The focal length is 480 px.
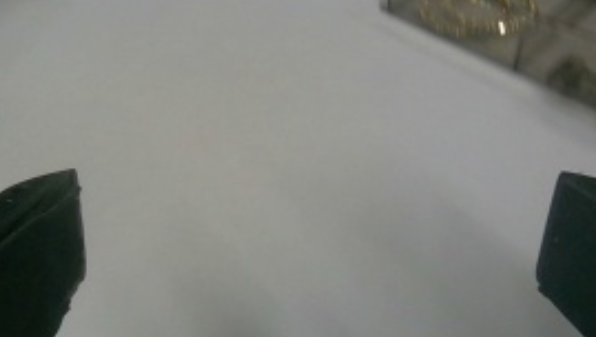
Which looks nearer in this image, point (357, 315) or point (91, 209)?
point (357, 315)

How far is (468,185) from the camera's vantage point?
182 mm

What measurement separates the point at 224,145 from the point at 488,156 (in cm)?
10.6

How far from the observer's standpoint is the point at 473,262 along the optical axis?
6.35 inches

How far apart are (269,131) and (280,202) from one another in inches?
1.52

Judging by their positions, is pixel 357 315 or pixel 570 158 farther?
pixel 570 158

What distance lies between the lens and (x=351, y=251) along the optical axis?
0.168 meters

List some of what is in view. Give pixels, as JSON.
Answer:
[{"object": "gold chain", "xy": [477, 1]}]

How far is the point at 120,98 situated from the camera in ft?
0.773

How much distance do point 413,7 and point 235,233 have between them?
0.470 feet

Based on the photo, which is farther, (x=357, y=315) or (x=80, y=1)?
(x=80, y=1)

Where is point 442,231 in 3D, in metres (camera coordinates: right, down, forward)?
(0.049, 0.022, 0.170)

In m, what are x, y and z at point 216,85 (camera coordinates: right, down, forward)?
(-0.040, -0.041, 0.234)

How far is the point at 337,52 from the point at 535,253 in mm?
129

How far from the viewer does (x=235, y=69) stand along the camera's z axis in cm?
24.0

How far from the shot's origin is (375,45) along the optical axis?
241 mm

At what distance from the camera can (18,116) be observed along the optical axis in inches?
9.30

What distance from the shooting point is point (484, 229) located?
16.9 centimetres
